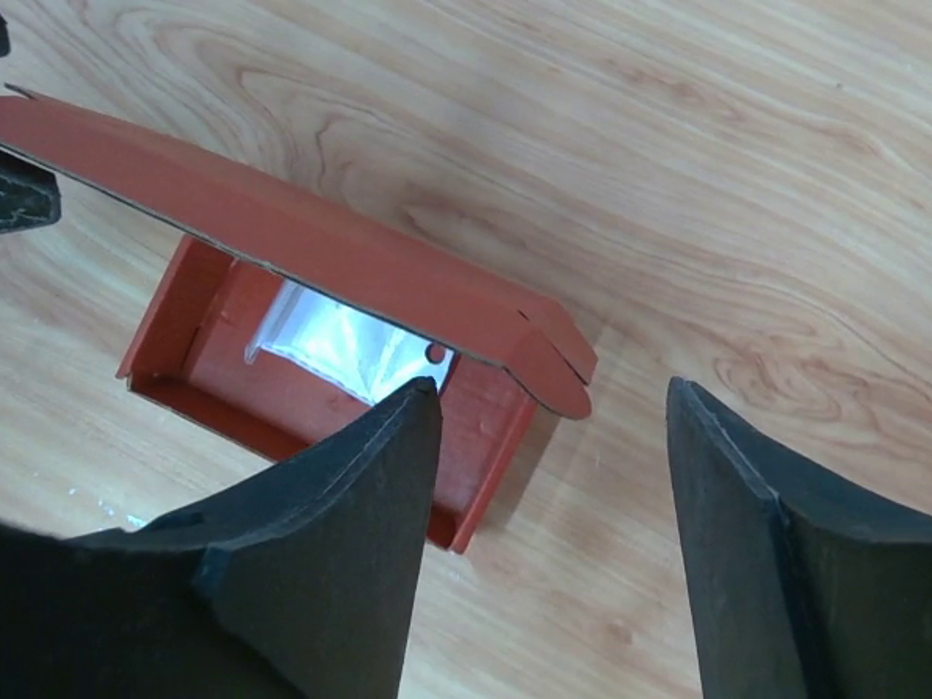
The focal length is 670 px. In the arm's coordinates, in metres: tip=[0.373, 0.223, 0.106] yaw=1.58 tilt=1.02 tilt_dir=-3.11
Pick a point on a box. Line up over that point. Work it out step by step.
Box: at (270, 235)
Where the gripper would land: (525, 400)
Error right in the picture ~ -0.047 m
Error up in the picture ~ 0.031 m
Picture right, in the arm's axes = (cos(yaw), sin(yaw)) = (cos(1.58), sin(1.58)) = (-0.009, 1.000)
Picture up, in the arm's axes = (-sin(yaw), cos(yaw)) = (-1.000, -0.009)
Move = error right * picture right + error up * picture up = -0.047 * (-0.009, 1.000) + 0.031 * (-1.000, -0.009) = (-0.031, -0.047) m
New position = tip + move = (0.373, 0.223) + (-0.031, -0.047) = (0.342, 0.176) m
Length of the move = sqrt((-0.031)**2 + (-0.047)**2) = 0.056 m
Lined up to begin with (within 0.02 m)? 0.056 >= 0.02, so no
